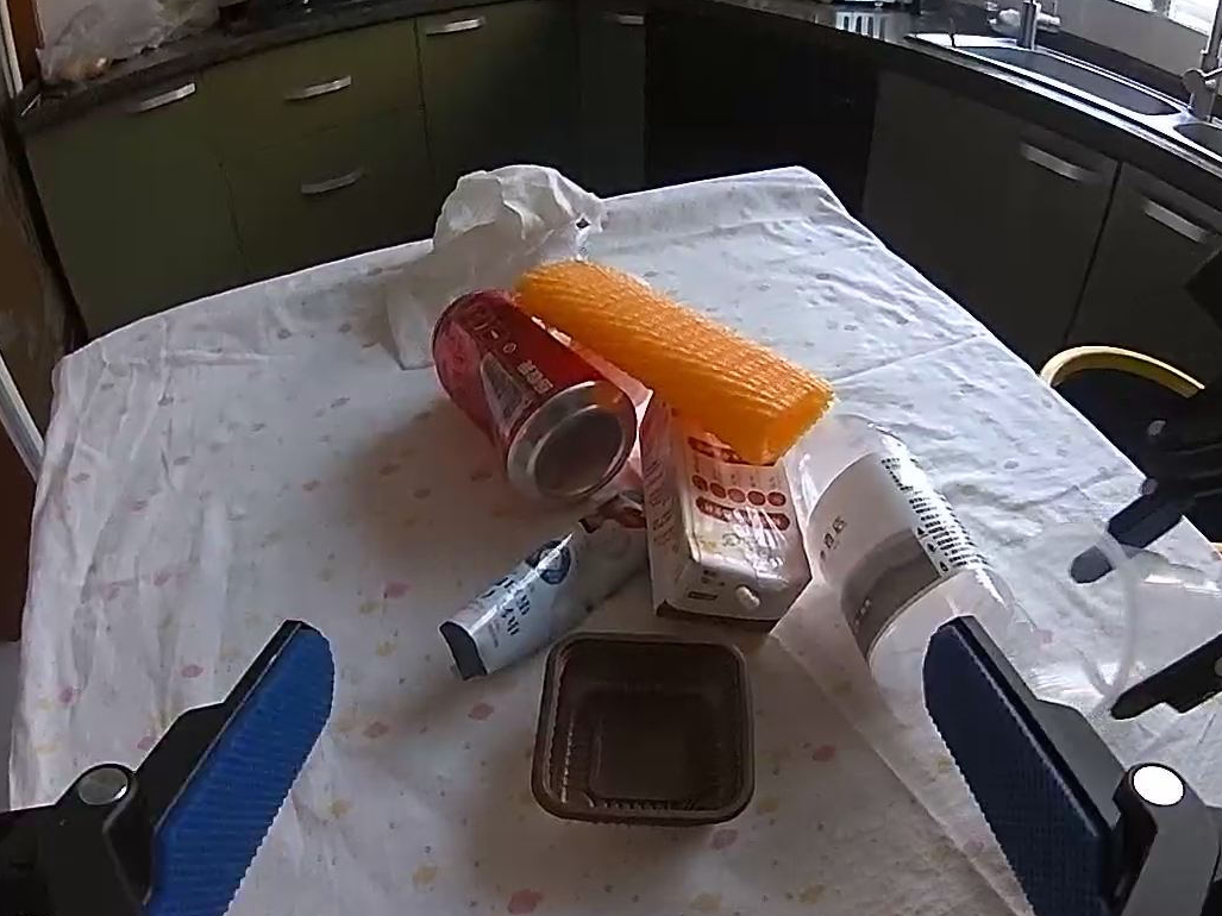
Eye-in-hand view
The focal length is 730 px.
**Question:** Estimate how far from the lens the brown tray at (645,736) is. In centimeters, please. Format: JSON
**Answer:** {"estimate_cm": 24.7}

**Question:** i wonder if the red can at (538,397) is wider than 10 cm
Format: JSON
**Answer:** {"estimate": false}

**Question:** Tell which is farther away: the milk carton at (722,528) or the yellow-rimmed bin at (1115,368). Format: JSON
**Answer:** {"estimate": "yellow-rimmed bin"}

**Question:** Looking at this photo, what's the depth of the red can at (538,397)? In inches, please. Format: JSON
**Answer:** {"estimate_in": 11.6}

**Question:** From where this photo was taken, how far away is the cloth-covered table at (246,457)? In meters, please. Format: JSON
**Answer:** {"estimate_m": 0.355}

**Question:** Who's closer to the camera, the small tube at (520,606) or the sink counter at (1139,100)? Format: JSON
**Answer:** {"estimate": "small tube"}

